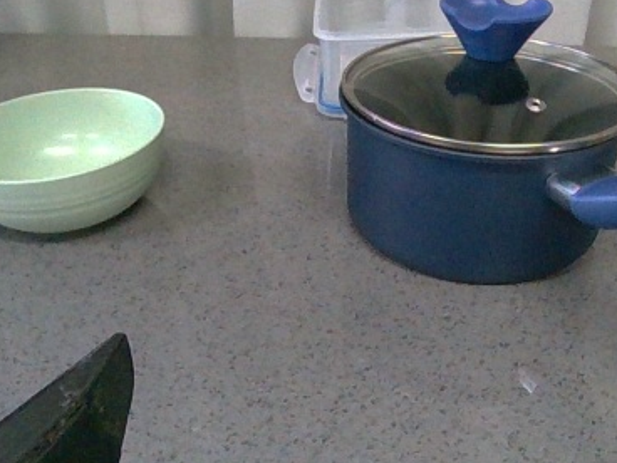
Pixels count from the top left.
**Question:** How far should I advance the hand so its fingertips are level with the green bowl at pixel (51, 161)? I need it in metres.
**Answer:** ~0.35 metres

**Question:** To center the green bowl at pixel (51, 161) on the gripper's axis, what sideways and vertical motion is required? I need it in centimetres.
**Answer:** Left by 22 centimetres, down by 14 centimetres

